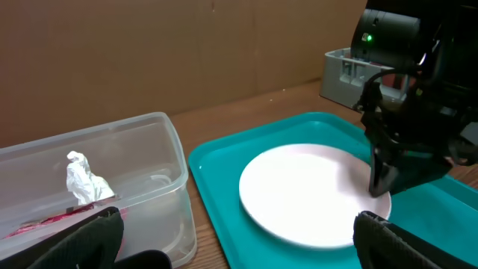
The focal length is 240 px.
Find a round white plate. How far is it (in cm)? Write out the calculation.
Position in the image: (304, 194)
Edges: (240, 192), (390, 199)
Size in the image = √((390 − 240)² + (199 − 192)²) = 150 px
Physical size ≈ 18.4 cm
Depth = focal length × physical size / size in the image = 240 × 18.4 / 150 = 29.4 cm
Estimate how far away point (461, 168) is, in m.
0.347
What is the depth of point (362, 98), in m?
0.315
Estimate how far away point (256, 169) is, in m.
0.376
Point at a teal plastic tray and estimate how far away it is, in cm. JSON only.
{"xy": [434, 208], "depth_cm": 28.9}
